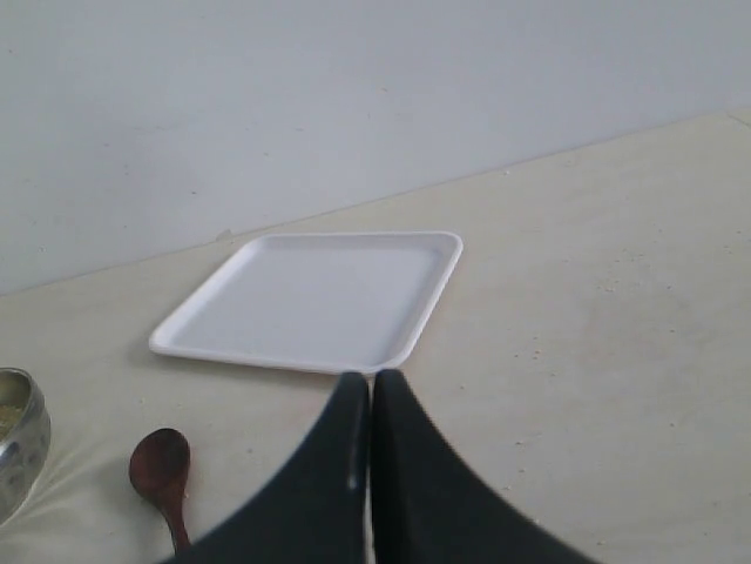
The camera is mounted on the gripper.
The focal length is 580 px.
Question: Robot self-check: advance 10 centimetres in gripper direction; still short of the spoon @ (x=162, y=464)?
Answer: yes

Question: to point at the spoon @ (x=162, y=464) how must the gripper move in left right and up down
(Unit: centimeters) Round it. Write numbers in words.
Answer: left: fourteen centimetres and down: nineteen centimetres

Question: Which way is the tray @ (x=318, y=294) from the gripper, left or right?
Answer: left

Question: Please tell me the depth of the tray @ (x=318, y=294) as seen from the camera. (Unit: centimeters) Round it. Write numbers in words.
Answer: fifty-four centimetres

